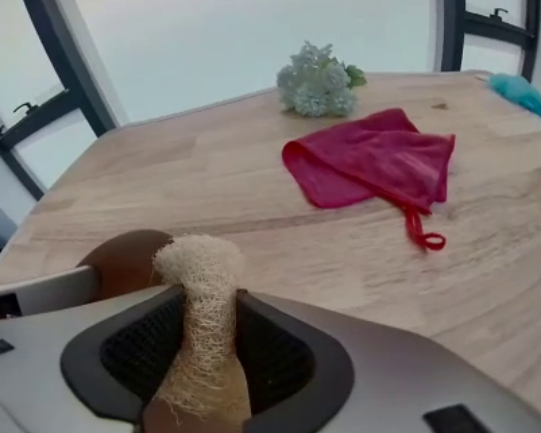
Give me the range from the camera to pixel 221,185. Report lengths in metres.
Around 0.229 metres.

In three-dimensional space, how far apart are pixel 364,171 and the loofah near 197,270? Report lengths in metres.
Around 0.184 metres.

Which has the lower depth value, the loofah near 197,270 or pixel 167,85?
The loofah near 197,270.

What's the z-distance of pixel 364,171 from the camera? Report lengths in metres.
Around 0.205 metres.

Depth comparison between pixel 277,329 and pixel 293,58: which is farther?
Pixel 293,58.

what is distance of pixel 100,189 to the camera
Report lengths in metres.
Around 0.253 metres.

